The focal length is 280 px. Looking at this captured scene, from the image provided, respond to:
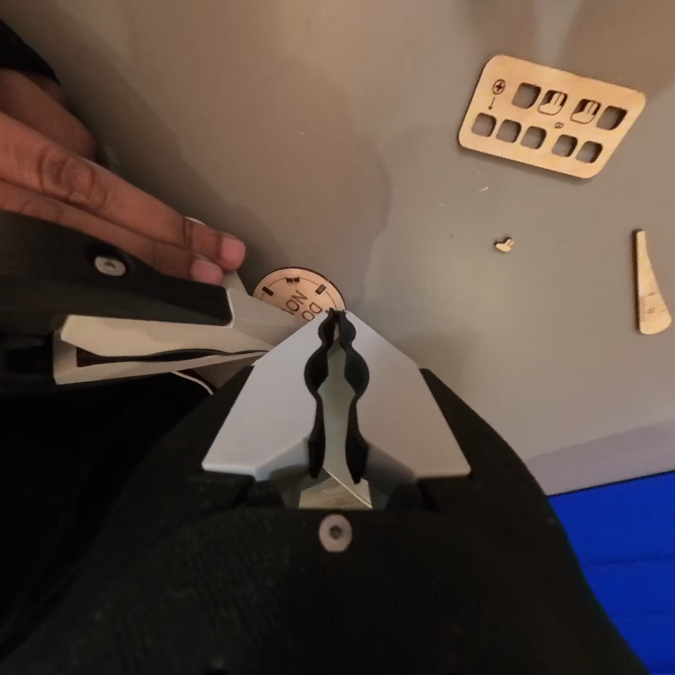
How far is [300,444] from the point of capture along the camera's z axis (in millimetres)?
69

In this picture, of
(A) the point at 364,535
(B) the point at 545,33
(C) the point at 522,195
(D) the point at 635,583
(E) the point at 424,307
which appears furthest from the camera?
(D) the point at 635,583

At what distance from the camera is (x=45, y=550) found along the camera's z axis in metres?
0.15

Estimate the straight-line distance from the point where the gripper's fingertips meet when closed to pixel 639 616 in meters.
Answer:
0.26

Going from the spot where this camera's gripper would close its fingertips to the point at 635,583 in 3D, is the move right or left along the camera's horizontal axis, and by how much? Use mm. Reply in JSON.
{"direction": "right", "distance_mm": 191}

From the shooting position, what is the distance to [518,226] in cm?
12.2

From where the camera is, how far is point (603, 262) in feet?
0.41

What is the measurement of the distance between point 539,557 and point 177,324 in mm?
101

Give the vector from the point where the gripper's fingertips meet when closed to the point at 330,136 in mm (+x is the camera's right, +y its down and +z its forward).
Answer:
(-3, -64, -42)

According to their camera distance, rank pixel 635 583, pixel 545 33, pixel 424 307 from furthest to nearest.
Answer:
pixel 635 583
pixel 424 307
pixel 545 33

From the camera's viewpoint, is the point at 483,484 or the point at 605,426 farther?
the point at 605,426

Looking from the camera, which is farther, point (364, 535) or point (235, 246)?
point (235, 246)

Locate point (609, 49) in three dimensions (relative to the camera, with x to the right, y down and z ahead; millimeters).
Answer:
(85, -90, 88)

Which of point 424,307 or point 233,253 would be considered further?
point 424,307

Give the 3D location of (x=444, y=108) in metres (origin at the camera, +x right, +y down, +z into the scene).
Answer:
(0.038, -0.082, 0.101)

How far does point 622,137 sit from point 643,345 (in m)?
0.11

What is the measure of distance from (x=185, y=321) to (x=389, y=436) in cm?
6.8

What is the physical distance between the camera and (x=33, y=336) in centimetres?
7.2

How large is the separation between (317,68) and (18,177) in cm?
9.5

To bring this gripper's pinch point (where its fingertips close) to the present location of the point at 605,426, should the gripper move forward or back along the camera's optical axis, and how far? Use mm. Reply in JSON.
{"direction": "forward", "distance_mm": 36}

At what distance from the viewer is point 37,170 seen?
0.238 feet

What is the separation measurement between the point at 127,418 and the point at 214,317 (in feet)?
0.48

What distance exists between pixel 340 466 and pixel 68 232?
0.25m

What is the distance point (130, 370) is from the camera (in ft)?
0.36

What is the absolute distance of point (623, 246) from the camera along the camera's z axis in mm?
122

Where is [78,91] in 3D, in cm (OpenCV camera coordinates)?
(-10.1, -9.6, 11.0)

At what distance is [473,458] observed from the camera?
6.7cm
